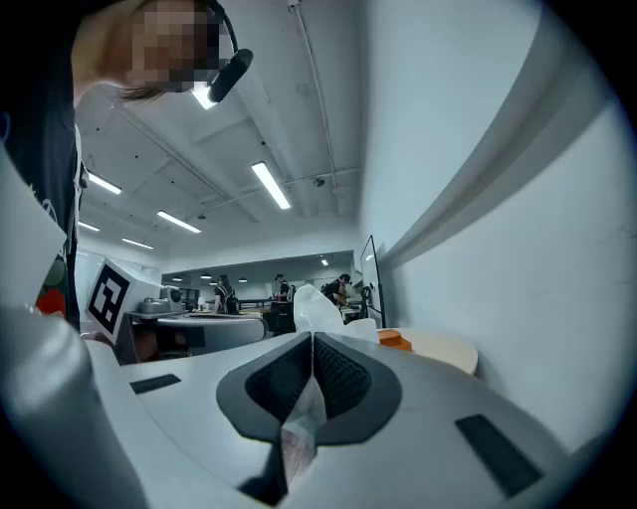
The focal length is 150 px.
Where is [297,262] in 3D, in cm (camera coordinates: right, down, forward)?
(-74.2, 25.1, 551.1)

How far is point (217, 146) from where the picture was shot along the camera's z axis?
1937 mm

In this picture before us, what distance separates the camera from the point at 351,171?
240.7 cm

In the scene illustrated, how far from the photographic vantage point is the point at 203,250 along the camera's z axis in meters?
4.59

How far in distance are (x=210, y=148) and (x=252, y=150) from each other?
75.3cm

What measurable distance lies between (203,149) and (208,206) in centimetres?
209.9

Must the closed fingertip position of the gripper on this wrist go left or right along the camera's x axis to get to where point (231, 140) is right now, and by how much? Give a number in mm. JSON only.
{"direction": "left", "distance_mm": 1395}

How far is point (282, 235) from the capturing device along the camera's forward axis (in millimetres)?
4307

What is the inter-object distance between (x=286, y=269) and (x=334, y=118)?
4.73 metres

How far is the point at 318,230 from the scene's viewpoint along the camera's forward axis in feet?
13.75

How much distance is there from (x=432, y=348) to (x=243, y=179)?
147.98 inches

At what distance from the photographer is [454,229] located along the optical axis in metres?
0.69

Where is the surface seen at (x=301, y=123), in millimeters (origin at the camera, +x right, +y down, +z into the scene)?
(-228, -1884, 1717)

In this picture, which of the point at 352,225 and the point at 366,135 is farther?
the point at 352,225

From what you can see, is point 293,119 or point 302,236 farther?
point 302,236

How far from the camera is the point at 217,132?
5.552 feet

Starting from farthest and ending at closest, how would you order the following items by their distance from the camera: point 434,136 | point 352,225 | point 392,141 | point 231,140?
1. point 352,225
2. point 231,140
3. point 392,141
4. point 434,136

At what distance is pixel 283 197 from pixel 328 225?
1.80 metres

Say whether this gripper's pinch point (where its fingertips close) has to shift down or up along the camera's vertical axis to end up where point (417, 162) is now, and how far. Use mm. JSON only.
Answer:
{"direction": "up", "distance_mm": 611}

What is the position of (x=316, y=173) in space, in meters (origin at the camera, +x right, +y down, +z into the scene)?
(-0.022, -1.618, 2.711)

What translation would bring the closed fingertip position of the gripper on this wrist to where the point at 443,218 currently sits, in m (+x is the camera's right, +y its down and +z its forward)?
(0.809, -0.295, 0.668)

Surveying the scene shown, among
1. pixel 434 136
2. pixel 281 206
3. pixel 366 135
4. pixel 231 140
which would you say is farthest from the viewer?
pixel 281 206

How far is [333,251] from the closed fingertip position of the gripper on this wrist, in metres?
3.94

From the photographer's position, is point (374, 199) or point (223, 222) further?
point (223, 222)

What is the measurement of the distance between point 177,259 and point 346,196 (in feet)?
21.52

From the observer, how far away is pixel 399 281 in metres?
1.72

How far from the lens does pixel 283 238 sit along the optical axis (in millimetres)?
4286
